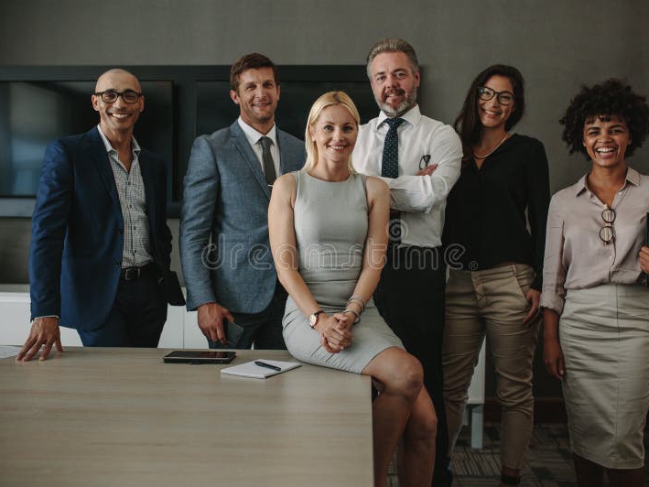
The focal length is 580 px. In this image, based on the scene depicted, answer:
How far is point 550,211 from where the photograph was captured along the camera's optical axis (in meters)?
2.05

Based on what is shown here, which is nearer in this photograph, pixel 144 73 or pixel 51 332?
pixel 51 332

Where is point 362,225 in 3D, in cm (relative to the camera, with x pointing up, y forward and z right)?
(5, 179, 12)

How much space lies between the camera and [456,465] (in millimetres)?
2853

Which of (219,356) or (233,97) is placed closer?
(219,356)

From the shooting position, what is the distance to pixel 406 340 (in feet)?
6.60

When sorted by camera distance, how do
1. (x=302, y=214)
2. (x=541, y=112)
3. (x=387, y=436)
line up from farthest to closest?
(x=541, y=112) → (x=302, y=214) → (x=387, y=436)

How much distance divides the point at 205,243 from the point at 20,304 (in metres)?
1.78

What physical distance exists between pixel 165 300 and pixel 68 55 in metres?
2.26

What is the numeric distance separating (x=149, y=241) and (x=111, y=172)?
277 mm

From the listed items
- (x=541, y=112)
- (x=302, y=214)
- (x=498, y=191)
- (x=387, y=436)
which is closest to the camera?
(x=387, y=436)

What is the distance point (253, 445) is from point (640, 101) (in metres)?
1.69

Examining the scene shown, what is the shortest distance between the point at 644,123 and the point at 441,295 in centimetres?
89

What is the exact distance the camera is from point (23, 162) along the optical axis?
365 centimetres

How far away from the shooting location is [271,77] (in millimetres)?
2168

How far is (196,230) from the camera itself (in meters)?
2.08

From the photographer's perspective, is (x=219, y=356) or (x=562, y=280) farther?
(x=562, y=280)

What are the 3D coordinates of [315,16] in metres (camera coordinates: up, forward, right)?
(1.38, 3.56, -0.06)

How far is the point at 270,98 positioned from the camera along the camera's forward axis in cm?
219

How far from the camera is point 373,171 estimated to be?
2111mm

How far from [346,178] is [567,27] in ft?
7.72

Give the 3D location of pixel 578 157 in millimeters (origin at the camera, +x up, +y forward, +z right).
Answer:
(518, 3484, 1542)

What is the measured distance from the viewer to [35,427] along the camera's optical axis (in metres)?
1.13
